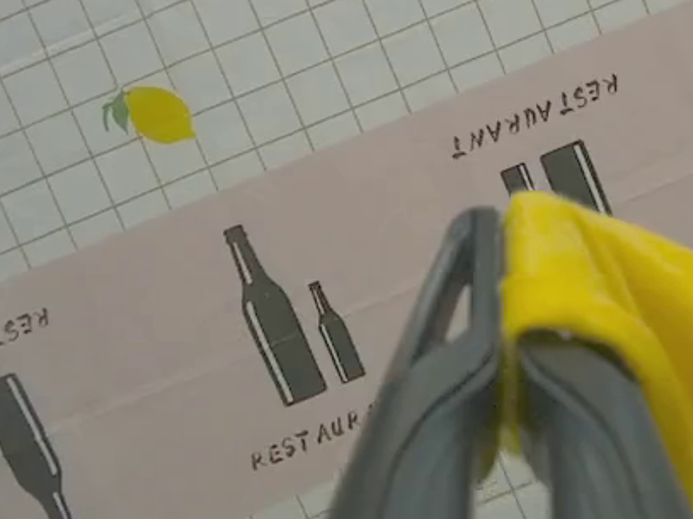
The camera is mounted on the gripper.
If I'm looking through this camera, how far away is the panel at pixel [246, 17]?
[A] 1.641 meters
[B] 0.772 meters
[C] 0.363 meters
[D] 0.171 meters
[B]
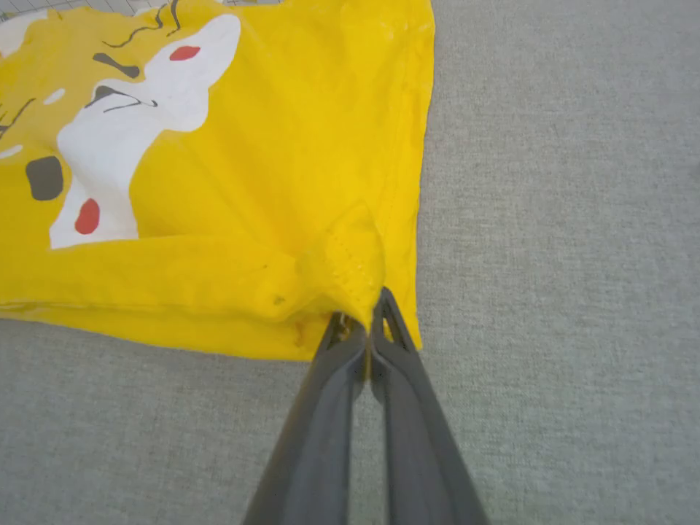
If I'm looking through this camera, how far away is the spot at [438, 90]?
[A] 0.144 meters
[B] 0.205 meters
[B]
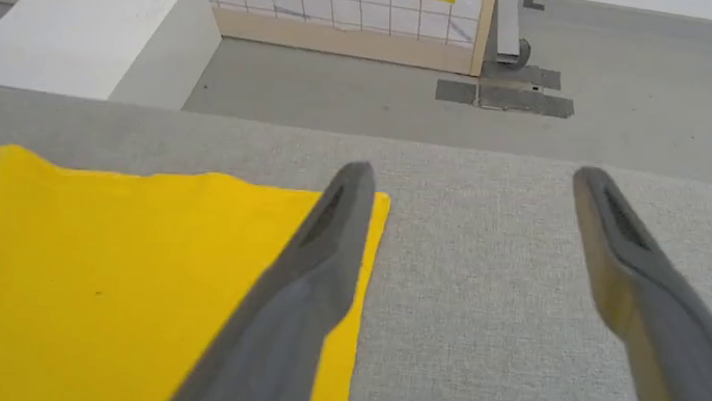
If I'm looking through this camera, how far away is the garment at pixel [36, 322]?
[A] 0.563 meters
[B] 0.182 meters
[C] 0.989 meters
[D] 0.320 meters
[D]
